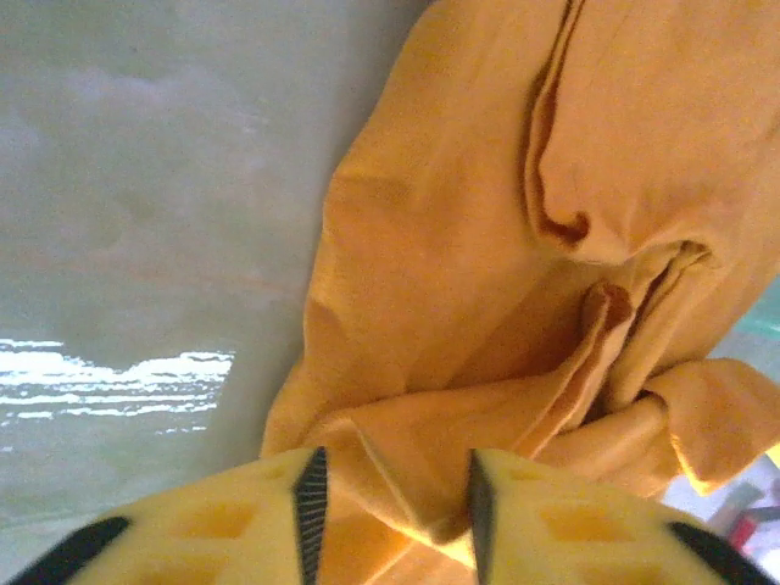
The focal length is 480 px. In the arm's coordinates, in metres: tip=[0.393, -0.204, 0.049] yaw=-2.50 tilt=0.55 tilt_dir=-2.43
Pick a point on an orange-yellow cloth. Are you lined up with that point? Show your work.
Orange-yellow cloth: pixel (551, 230)
Where the gripper would land: (344, 379)
Offset right in the image ≈ 0.057 m
Offset up in the image ≈ 0.028 m
Image right, in the arm's axes = (cos(yaw), sin(yaw)) = (cos(-2.50), sin(-2.50)) = (-0.801, -0.598)
Image up, in the arm's axes = (-sin(yaw), cos(yaw)) = (0.598, -0.801)
Move = offset right × image right + offset up × image up = 0.057 × (-0.801, -0.598) + 0.028 × (0.598, -0.801) = (-0.029, -0.057) m
New position = tip + move = (0.393, -0.204) + (-0.029, -0.057) = (0.364, -0.261) m
Distance to move = √((-0.029)² + (-0.057)²) = 0.064 m
Lined up (within 0.02 m)? 0.064 ≥ 0.02, so no
